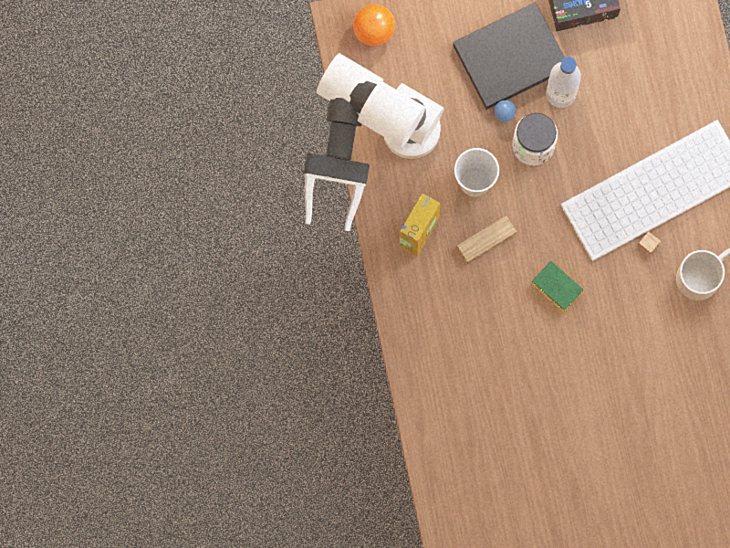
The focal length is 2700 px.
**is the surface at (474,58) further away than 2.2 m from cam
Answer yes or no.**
Yes.

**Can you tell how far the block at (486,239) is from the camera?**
5.32 m.

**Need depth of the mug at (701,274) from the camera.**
5.32 m.

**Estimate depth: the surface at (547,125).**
5.26 m.

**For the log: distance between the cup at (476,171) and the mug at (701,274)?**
0.49 m.

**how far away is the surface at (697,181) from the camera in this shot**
5.34 m.

